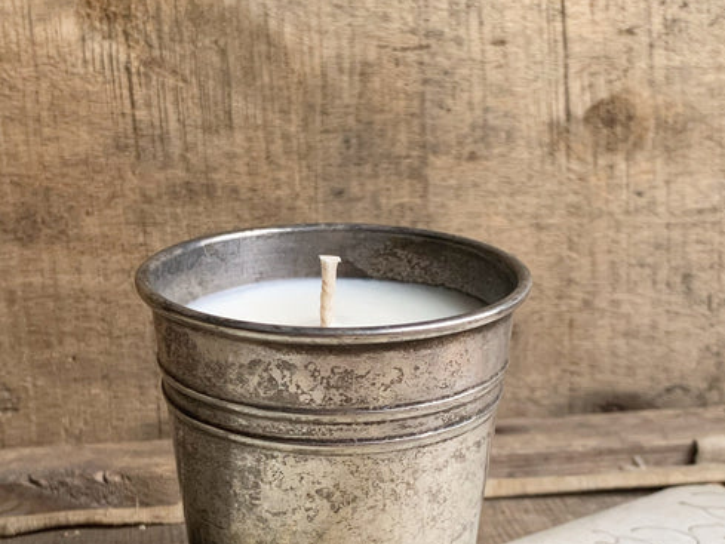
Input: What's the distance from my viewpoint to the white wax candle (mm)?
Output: 443 mm
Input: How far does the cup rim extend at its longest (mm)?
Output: 78 mm
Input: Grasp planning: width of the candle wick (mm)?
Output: 3 mm
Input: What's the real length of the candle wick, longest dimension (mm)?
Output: 15 mm
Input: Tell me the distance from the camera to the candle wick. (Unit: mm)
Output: 417 mm
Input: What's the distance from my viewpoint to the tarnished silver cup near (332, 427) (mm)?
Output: 397 mm
